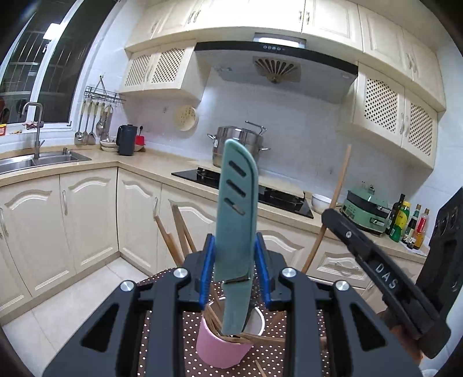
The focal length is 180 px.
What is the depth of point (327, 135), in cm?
109.9
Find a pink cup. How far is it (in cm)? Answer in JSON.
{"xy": [223, 345], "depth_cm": 15.3}
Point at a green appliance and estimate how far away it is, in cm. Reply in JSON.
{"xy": [367, 212], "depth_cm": 72.3}
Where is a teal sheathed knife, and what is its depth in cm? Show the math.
Location: (237, 203)
Edges: (214, 236), (255, 238)
Size in pixels = √((255 - 214)² + (238 - 236)²) = 41 px
Physical size ≈ 2.5 cm
Depth = focal length × physical size / size in pixels = 180 × 2.5 / 41 = 11.0 cm
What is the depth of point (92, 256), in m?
0.892
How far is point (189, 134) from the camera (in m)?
1.413
